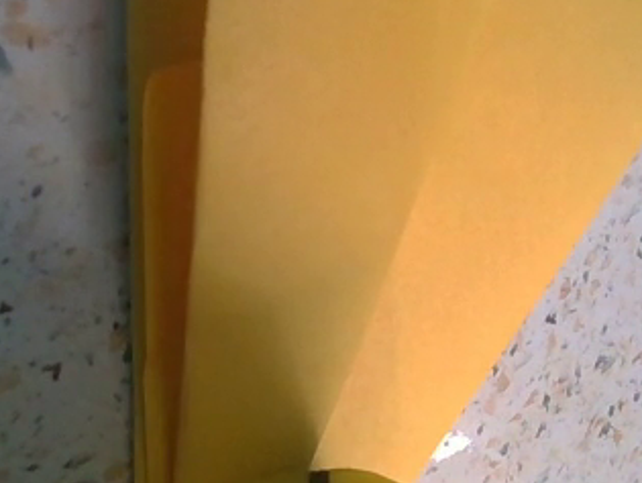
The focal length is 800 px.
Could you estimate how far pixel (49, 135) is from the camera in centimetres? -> 6.4
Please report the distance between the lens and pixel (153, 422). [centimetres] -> 7.6
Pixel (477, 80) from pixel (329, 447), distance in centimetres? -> 4.7
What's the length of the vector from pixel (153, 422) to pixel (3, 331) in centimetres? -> 1.8
